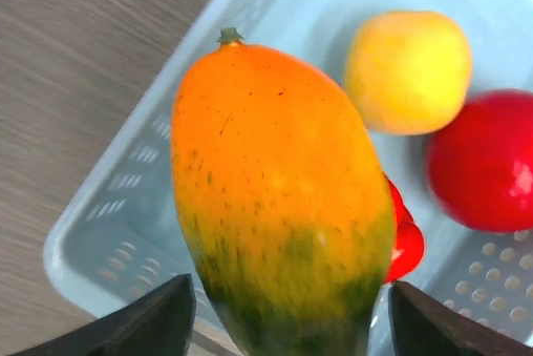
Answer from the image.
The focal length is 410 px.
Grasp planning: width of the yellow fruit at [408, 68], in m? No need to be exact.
0.06 m.
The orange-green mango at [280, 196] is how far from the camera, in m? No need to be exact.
0.11 m.
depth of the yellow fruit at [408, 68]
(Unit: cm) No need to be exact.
19 cm.
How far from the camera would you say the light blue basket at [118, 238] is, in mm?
200 mm.
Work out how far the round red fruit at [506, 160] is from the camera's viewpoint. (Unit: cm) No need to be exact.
20 cm.
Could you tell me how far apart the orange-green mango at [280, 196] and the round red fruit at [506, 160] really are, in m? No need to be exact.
0.14 m.
